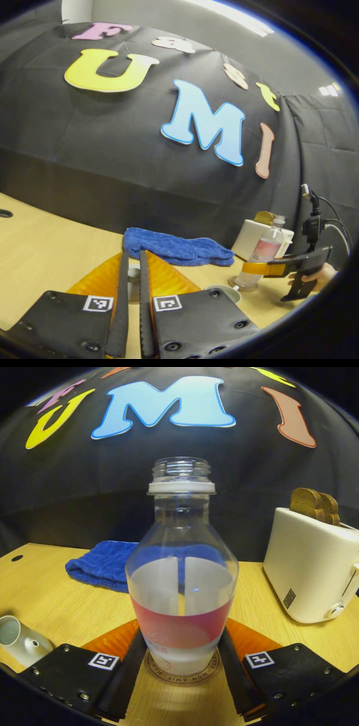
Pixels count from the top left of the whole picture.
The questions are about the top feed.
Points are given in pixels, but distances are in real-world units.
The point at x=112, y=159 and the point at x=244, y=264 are 504 millimetres apart.
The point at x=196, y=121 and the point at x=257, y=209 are 542 millimetres apart.
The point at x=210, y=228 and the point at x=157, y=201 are 261 millimetres apart.
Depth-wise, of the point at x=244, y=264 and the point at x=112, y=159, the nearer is the point at x=244, y=264.
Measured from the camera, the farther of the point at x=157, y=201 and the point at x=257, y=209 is the point at x=257, y=209.
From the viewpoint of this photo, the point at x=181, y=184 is 551 millimetres away.
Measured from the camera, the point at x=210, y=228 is 604 millimetres away.
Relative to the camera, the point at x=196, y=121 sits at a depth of 584 millimetres.
